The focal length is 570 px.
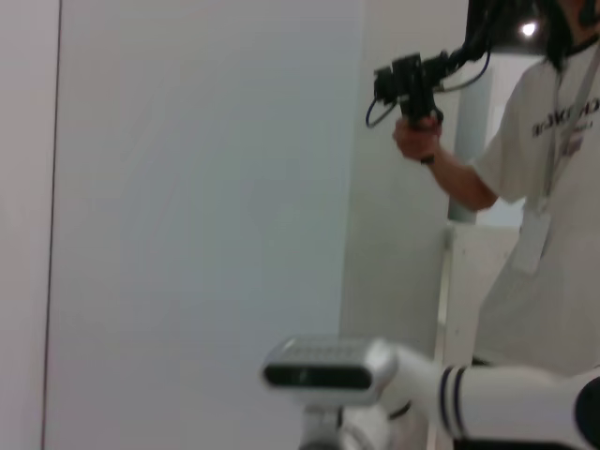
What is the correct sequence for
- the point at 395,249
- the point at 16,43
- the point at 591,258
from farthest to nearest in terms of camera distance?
the point at 395,249 → the point at 591,258 → the point at 16,43

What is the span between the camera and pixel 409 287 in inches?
74.74

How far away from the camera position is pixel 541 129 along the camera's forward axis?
1008 mm

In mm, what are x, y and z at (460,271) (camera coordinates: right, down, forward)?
(536, 141, 1842)

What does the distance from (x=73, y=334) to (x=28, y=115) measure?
0.976 feet

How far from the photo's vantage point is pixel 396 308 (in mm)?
1907

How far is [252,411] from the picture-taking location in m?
0.793

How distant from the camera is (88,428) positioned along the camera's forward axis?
0.801 metres

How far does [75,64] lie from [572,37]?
0.801 meters

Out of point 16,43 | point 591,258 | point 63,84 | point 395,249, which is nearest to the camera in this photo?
point 16,43

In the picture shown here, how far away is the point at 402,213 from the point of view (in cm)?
188.3

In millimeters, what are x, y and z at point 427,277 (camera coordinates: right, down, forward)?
(444, 167, 1896)

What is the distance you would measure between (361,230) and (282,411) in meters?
1.154

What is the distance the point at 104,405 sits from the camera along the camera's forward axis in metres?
0.798

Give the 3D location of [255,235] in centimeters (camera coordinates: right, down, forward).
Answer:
(-5.2, 1.1, 77.0)

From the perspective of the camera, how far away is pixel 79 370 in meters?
0.795

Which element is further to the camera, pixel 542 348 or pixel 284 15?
pixel 542 348

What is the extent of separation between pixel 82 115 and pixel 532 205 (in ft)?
2.485

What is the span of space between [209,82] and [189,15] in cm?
8.6

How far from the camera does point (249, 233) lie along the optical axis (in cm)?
77.0

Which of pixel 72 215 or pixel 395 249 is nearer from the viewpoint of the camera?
pixel 72 215

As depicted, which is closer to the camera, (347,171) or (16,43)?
(16,43)

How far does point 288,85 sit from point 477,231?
1.254 metres
